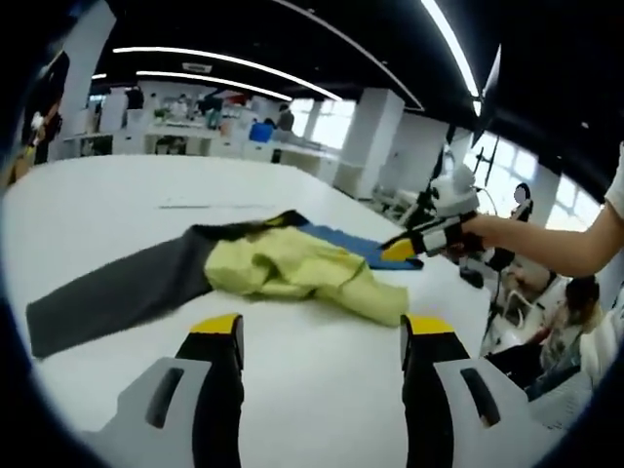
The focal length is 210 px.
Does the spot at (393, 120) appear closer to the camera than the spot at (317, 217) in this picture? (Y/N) N.
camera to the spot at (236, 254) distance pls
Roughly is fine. The spot at (236, 254) sits about 0.31 metres away.
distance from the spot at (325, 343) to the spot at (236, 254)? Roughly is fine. I get 0.19 metres.
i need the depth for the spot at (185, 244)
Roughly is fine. About 0.27 metres.
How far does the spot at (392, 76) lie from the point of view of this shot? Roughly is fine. 2.77 metres or so.
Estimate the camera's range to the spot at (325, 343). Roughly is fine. 0.21 metres.
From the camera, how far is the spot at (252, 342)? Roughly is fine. Roughly 0.18 metres.
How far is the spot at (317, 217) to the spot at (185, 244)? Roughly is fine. Close to 0.36 metres.
